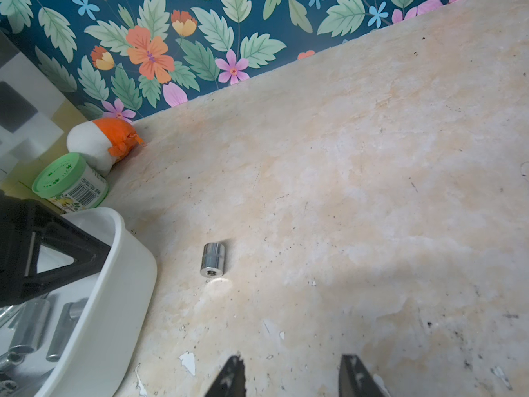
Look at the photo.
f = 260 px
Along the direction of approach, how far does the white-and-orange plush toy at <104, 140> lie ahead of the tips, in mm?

321mm.

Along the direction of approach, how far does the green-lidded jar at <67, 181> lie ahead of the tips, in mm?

253mm.

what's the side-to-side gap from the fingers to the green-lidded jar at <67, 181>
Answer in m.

Left: 0.275m.

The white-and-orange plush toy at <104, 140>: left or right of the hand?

Left.

